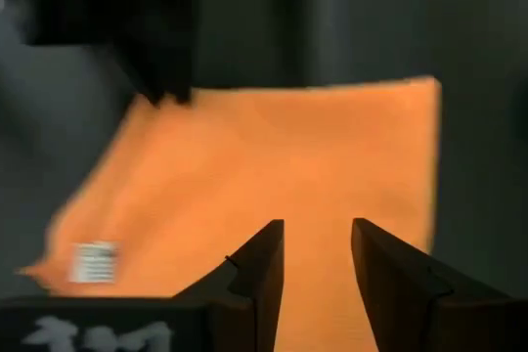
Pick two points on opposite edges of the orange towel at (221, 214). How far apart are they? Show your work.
Physical size ≈ 22.5 cm
Edges: (59, 214), (432, 214)
Size in the image = 432 − 59 = 373 px
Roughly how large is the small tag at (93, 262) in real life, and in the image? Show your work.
Physical size ≈ 2.3 cm
Edges: (93, 242), (93, 283)
Size in the image = 283 − 242 = 41 px
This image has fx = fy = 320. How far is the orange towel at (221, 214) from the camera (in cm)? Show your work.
Distance = focal length × physical size ÷ size in the image = 320 × 22.5 ÷ 373 = 19.3 cm
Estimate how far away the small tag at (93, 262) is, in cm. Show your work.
Distance = focal length × physical size ÷ size in the image = 320 × 2.3 ÷ 41 = 18.0 cm
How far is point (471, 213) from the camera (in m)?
0.160
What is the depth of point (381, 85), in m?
0.197
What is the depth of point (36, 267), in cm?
18.6
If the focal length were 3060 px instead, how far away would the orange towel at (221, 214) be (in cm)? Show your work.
Distance = focal length × physical size ÷ size in the image = 3060 × 22.5 ÷ 373 = 184.6 cm
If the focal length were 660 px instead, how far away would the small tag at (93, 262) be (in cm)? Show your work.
Distance = focal length × physical size ÷ size in the image = 660 × 2.3 ÷ 41 = 37.0 cm
